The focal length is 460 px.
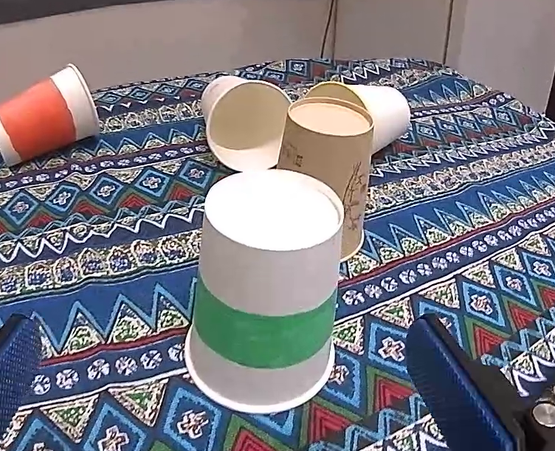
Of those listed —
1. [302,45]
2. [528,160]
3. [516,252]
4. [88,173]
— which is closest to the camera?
[516,252]

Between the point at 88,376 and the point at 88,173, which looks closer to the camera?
the point at 88,376

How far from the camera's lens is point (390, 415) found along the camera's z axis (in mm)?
198

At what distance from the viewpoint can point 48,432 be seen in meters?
0.173

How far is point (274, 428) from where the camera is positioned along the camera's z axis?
19.3 centimetres

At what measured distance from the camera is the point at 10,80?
3.208ft

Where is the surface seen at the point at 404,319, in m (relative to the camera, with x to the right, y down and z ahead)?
(0.073, 0.054, 0.250)

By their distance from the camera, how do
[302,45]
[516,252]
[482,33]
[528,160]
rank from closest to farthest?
1. [516,252]
2. [528,160]
3. [482,33]
4. [302,45]

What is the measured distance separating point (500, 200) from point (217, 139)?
248 mm

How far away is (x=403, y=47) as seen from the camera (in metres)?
1.066

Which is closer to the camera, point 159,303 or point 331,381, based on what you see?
point 331,381

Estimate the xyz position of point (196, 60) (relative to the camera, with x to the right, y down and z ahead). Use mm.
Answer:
(-216, -452, 1176)

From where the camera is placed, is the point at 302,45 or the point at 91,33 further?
the point at 302,45

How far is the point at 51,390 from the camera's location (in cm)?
19.2

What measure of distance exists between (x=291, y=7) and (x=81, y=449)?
127.1 centimetres

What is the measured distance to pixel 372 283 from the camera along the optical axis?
27.5 cm

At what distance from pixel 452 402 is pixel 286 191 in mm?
111

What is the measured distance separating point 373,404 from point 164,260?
0.503 ft

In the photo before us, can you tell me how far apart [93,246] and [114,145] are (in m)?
0.154

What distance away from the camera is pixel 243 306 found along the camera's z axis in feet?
0.549

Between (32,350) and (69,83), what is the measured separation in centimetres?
30.6

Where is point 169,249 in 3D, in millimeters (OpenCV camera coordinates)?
(-69, 16, 285)

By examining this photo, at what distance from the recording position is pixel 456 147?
44.1 centimetres
